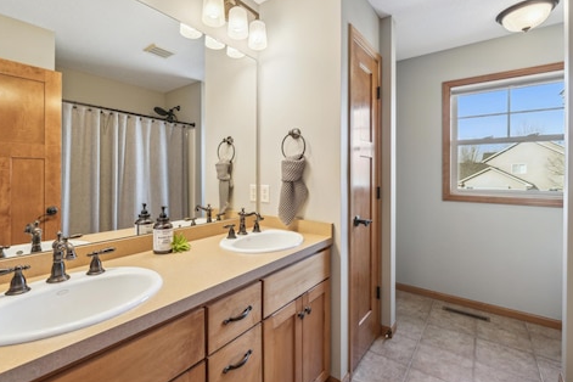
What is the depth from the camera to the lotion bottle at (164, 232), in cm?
131.8
